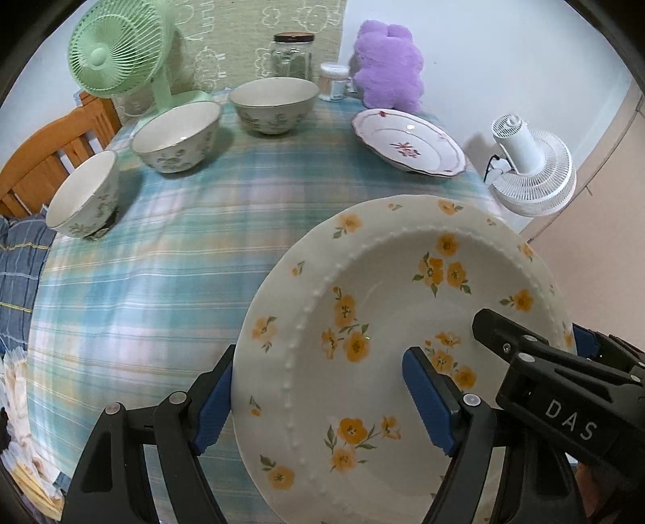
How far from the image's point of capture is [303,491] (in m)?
0.073

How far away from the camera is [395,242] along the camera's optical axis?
119 millimetres

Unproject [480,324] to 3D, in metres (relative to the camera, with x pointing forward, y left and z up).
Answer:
(0.116, -0.086, -0.024)

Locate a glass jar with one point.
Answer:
[292, 55]

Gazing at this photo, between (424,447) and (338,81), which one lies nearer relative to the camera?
(424,447)

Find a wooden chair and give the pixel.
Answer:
[53,157]

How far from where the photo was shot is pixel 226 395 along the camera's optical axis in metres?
0.087

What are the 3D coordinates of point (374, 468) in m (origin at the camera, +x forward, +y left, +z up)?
(0.096, -0.025, -0.093)

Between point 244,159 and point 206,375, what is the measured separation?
28.8 cm

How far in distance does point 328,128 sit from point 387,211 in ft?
0.964

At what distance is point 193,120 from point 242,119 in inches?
2.88

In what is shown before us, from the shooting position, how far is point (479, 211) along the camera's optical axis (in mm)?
126

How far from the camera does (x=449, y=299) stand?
13.0cm

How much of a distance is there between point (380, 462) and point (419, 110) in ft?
1.945

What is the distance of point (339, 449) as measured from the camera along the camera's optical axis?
0.096 meters

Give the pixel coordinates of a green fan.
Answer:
[117, 53]

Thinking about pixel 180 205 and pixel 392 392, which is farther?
pixel 180 205

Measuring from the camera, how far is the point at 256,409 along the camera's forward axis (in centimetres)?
8.6

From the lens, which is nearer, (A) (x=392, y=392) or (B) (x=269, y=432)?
(B) (x=269, y=432)

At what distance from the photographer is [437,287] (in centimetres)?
13.1

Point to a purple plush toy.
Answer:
(389, 65)

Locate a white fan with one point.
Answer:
(532, 169)

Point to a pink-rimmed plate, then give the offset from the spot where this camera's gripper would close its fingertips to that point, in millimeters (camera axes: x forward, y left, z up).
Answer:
(409,141), offset (205, -136, 259)
